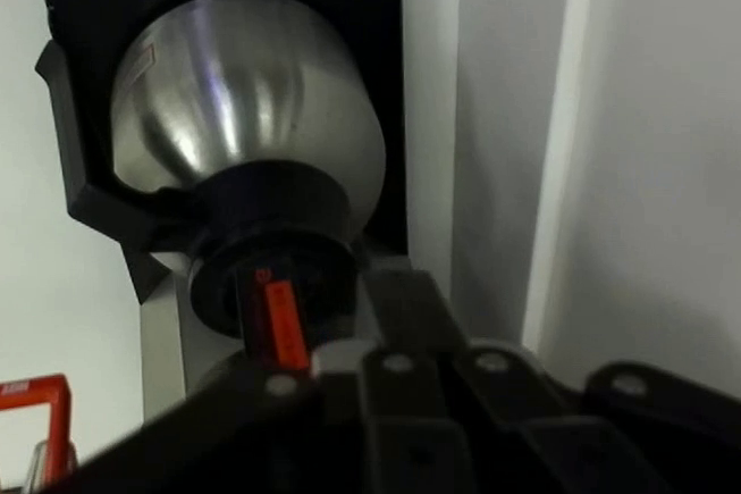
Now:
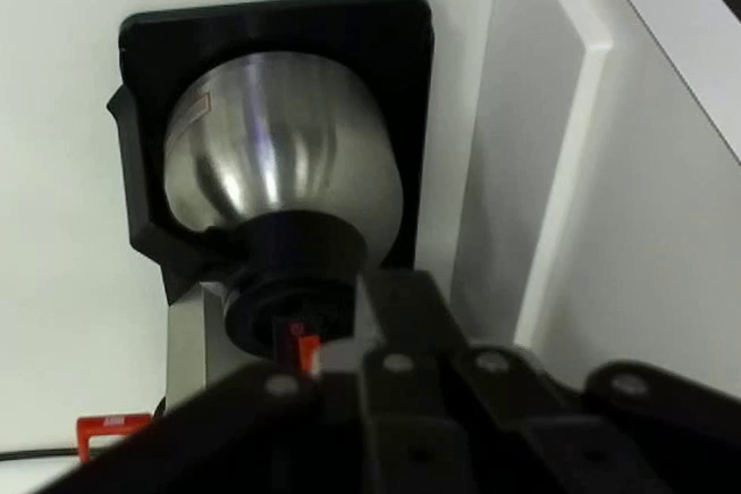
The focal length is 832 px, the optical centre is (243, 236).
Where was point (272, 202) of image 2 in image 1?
[234, 154]
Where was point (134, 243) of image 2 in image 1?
[74, 211]
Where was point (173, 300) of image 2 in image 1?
[143, 297]
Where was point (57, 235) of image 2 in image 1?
[8, 237]
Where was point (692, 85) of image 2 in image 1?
out of view
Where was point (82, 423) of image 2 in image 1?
out of view
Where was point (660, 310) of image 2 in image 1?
[705, 213]
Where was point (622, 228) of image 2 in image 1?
[644, 128]
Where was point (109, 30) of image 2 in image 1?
out of view
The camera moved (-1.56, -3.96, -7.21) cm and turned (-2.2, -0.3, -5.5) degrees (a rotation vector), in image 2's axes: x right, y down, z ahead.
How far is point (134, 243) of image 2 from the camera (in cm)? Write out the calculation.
In image 1: (74, 211)
Lens distortion: small
With the camera's turn undone = (74, 211) rotated by (2.2, 0.3, 5.5) degrees = (83, 163)
Shift in y = 163 - 243 = -80 px
Pixels from centre = 163 - 236 = -73 px
Depth = (focal length · move down - pixels from centre · move ahead) / shift = (832 · (-3.96) - (-73) · (-7.21)) / (-80) = (-3294.72 - 526.33) / (-80) = -3821.05 / (-80) = 47.8 cm
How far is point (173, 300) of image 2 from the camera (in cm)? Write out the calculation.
In image 1: (143, 297)
Lens distortion: small
With the camera's turn undone = (143, 297) rotated by (2.2, 0.3, 5.5) degrees = (144, 255)
Shift in y = 255 - 300 = -45 px
Pixels from centre = 255 - 236 = 19 px
Depth = (focal length · move down - pixels from centre · move ahead) / shift = (832 · (-3.96) - 19 · (-7.21)) / (-45) = (-3294.72 - (-136.99)) / (-45) = -3157.73 / (-45) = 70.2 cm
